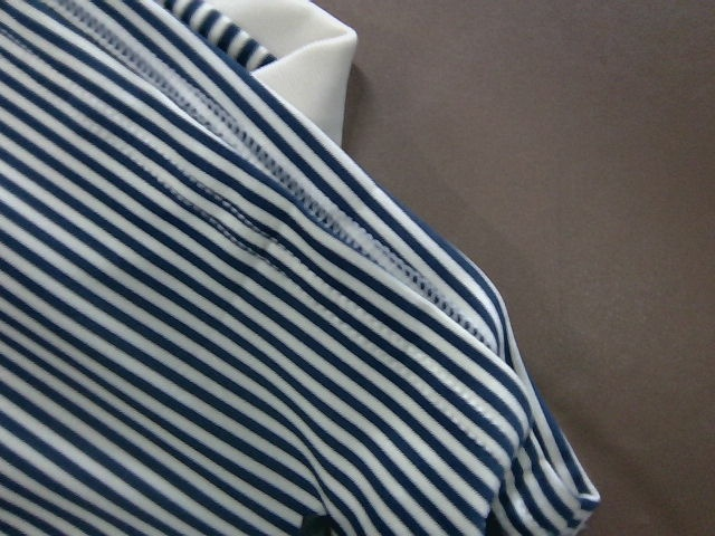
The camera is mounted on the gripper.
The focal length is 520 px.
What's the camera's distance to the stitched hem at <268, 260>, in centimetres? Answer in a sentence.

Seen from the camera, the stitched hem at <268, 260> lies at a depth of 15.3 cm.

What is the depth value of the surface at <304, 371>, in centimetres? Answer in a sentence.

The camera is separated from the surface at <304, 371> by 15.2 cm.

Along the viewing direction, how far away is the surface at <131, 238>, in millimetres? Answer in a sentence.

The surface at <131, 238> lies at roughly 151 mm from the camera.

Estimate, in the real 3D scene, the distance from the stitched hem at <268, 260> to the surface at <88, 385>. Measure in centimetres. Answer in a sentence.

The surface at <88, 385> lies at a distance from the stitched hem at <268, 260> of about 6.6 cm.

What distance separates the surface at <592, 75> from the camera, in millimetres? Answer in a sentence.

The surface at <592, 75> has a depth from the camera of 162 mm.

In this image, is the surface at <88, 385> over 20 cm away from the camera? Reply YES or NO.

NO

